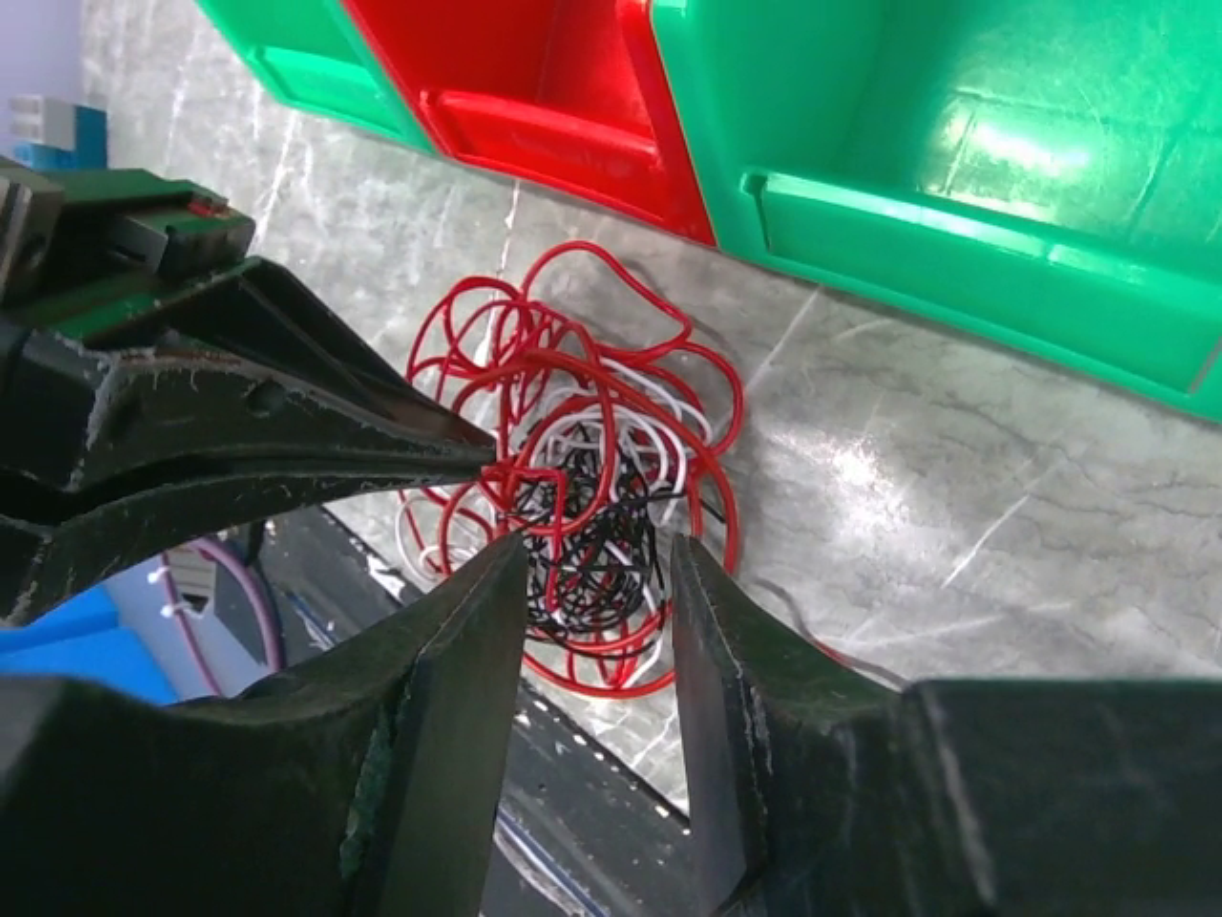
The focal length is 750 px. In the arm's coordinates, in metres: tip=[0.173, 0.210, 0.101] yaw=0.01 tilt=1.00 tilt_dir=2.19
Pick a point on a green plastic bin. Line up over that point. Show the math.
Green plastic bin: pixel (995, 167)
Where the gripper would land: (816, 493)
Offset right in the image ≈ 0.045 m
Offset up in the image ≈ 0.083 m
Image right, in the arm's axes = (cos(yaw), sin(yaw)) = (cos(0.01), sin(0.01)) = (1.000, 0.010)
Image up, in the arm's axes = (-sin(yaw), cos(yaw)) = (-0.010, 1.000)
Move = offset right × image right + offset up × image up = 0.045 × (1.000, 0.010) + 0.083 × (-0.010, 1.000) = (0.044, 0.083) m
Target = tip + move = (0.173, 0.210) + (0.044, 0.083) = (0.217, 0.293) m
Length of the move = √(0.044² + 0.083²) = 0.094 m
Lined up before the move (within 0.02 m)? 0.094 ≥ 0.02, so no
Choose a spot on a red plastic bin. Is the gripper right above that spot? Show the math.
Red plastic bin: pixel (545, 123)
Where the gripper would land: (816, 493)
Offset right in the image ≈ -0.059 m
Offset up in the image ≈ 0.103 m
Image right, in the arm's axes = (cos(yaw), sin(yaw)) = (cos(0.01), sin(0.01)) = (1.000, 0.010)
Image up, in the arm's axes = (-sin(yaw), cos(yaw)) = (-0.010, 1.000)
Move = offset right × image right + offset up × image up = -0.059 × (1.000, 0.010) + 0.103 × (-0.010, 1.000) = (-0.060, 0.102) m
Target = tip + move = (0.173, 0.210) + (-0.060, 0.102) = (0.113, 0.312) m
Length of the move = √((-0.060)² + 0.102²) = 0.118 m
Lined up (within 0.02 m)? 0.118 ≥ 0.02, so no
